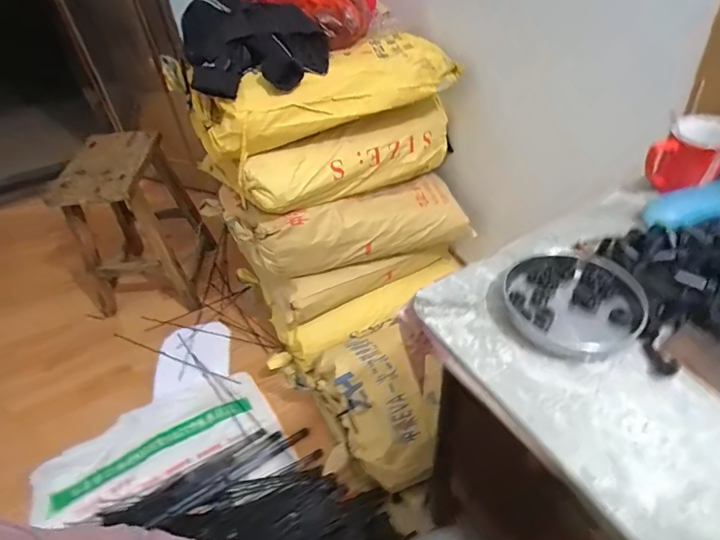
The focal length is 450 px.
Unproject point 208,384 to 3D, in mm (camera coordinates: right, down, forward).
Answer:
(-479, 361, 1430)

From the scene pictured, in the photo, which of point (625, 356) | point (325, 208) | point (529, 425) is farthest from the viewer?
point (325, 208)

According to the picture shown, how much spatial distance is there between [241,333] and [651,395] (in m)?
1.36

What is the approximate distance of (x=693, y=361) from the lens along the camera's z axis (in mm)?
418

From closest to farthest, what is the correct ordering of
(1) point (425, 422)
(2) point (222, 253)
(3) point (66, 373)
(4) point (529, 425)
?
(4) point (529, 425)
(1) point (425, 422)
(3) point (66, 373)
(2) point (222, 253)

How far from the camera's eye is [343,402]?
43.52 inches

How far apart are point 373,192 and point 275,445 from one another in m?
0.75

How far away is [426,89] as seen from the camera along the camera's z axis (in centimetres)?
113.3

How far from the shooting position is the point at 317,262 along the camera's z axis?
122.9 cm

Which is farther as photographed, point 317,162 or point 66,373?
point 66,373

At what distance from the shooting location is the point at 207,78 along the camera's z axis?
39.68 inches

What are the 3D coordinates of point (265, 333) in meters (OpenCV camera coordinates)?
(-0.316, 0.214, 1.504)

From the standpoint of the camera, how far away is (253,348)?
1502 millimetres

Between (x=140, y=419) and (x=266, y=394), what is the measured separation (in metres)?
0.39

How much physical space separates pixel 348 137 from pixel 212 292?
106.7 centimetres

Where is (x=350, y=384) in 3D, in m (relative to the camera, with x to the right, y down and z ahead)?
(-0.022, 0.283, 1.101)

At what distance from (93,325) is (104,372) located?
10.52 inches

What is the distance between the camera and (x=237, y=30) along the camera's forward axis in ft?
3.25

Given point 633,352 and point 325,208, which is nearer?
point 633,352

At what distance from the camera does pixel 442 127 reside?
1.27 meters

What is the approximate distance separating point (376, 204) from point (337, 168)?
0.606 feet

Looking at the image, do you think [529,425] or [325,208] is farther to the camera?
[325,208]

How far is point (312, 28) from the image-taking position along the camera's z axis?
1041 mm
